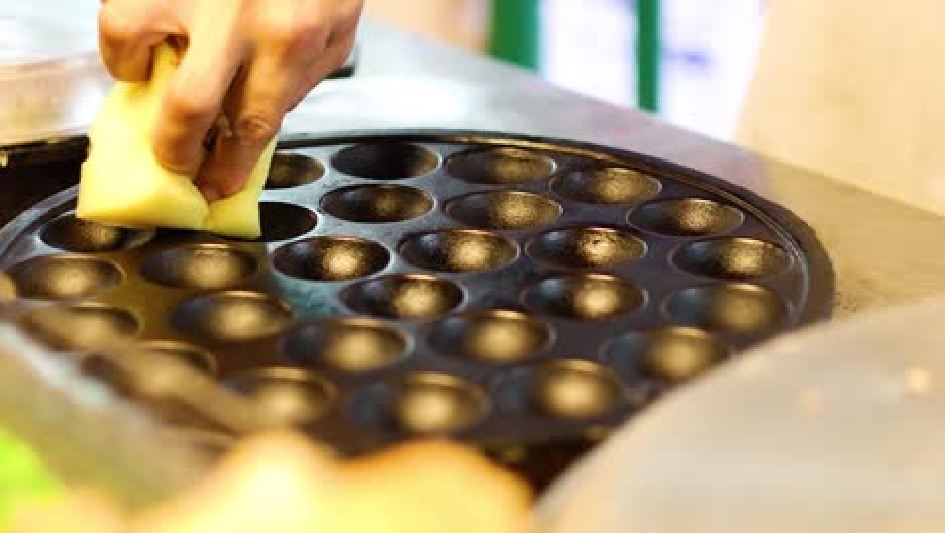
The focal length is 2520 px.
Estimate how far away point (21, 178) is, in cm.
111.1
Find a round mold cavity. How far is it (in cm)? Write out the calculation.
Location: (152, 368)
Edge pixels: (85, 372), (215, 362)
Span in pixels = sqrt((215 - 85)^2 + (372 - 362)^2) = 130 px
True span: about 4.2 cm
Depth = focal length * true span / span in pixels = 2520 * 4.2 / 130 = 81.4 cm
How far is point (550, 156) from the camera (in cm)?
108.7
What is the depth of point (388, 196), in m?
1.052
